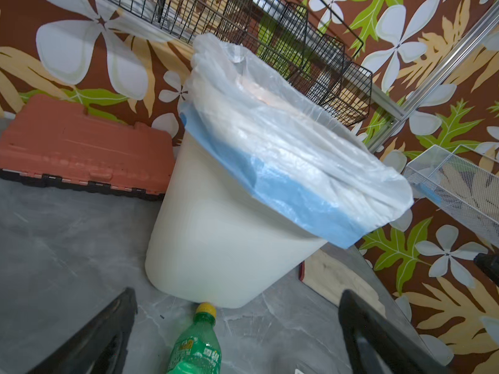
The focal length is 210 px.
From the fingertips, how would one move along the gripper's axes to arrive at the green bottle (cm)? A rough figure will do. Spell it out. Four centimetres left, then eighteen centimetres down, then eight centimetres forward.
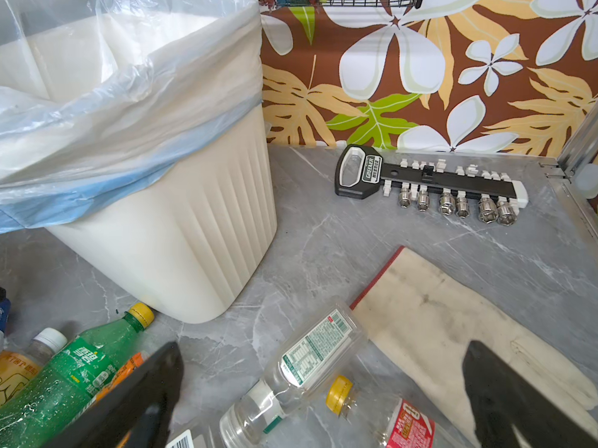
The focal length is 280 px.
From the fingertips, how would one move along the gripper's axes to arrive at the green-labelled bottle (cm)? A rough figure will do. Spell it out. Twenty-seven centimetres left, then twenty centimetres down, then eight centimetres forward.
